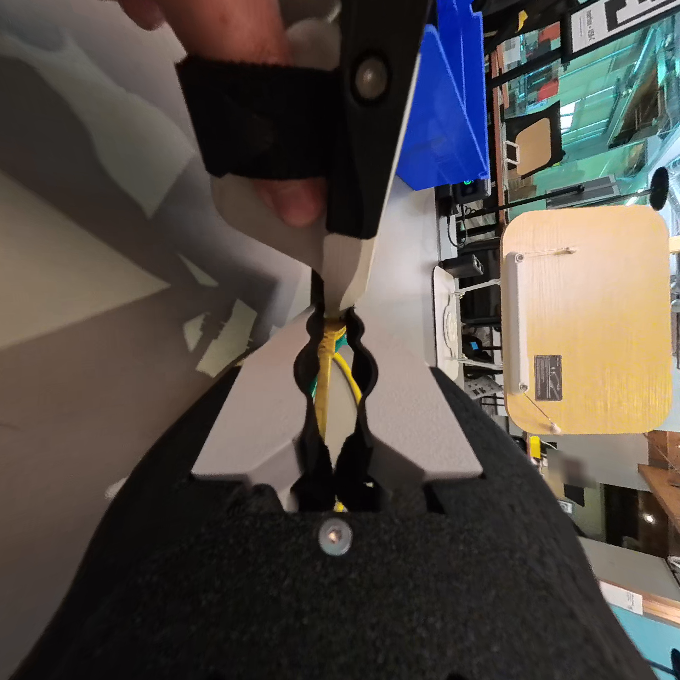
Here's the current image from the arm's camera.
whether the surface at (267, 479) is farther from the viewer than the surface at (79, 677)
yes
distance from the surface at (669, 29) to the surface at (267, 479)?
Best guess: 7748 millimetres.
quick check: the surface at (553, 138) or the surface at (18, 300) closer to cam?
The surface at (18, 300) sits closer.
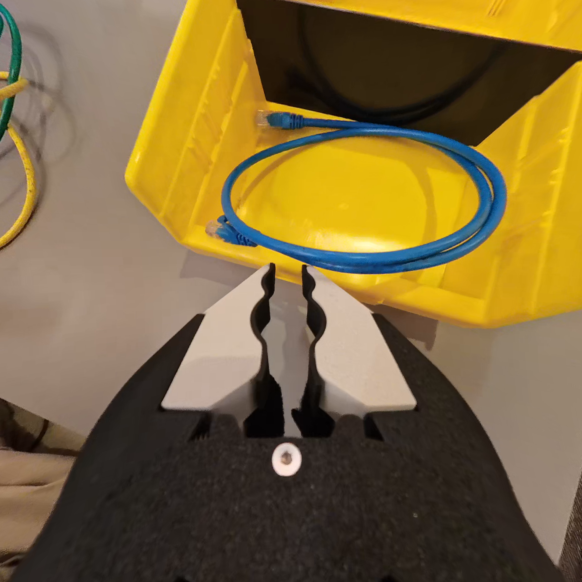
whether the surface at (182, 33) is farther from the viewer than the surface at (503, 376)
no
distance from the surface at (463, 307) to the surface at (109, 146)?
Best guess: 331 millimetres.
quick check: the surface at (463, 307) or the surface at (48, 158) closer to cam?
The surface at (463, 307) sits closer.
